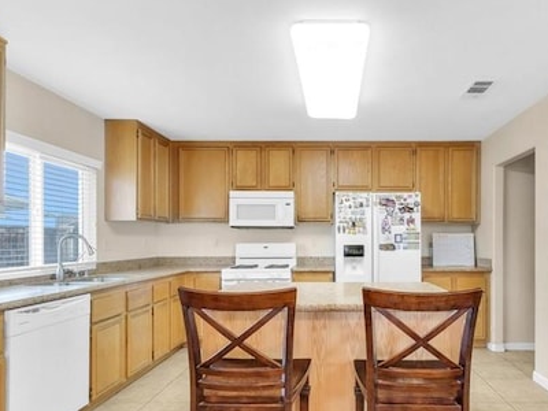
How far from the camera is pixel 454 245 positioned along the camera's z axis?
4512 millimetres

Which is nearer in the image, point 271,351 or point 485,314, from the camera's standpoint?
point 271,351

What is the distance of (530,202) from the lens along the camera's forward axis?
4011 millimetres

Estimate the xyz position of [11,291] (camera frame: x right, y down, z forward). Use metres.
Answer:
(-1.58, 0.54, 2.70)

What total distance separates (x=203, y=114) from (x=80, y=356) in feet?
7.47

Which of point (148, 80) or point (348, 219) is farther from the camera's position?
point (348, 219)

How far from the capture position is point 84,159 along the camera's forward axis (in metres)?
3.91

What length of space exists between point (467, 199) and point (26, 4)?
4.24 metres

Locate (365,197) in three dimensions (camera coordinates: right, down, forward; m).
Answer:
(1.03, -0.08, 4.33)

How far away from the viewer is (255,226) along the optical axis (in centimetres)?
478

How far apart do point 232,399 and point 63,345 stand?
1546 millimetres

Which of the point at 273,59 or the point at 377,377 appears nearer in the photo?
the point at 377,377

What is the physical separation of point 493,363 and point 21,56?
454 centimetres

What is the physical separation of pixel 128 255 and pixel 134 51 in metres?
2.50

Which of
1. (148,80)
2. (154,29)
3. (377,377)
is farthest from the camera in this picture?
(148,80)

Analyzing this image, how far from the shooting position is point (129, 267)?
15.0 feet

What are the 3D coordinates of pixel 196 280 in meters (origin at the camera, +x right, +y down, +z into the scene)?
(-0.85, 0.87, 4.69)

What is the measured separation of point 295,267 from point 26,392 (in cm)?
284

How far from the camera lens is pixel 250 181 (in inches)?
194

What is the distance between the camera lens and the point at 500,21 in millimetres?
2017

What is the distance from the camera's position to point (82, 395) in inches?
111

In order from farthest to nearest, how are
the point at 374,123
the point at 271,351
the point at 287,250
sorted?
the point at 287,250 > the point at 374,123 > the point at 271,351

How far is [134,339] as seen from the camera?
11.5 feet
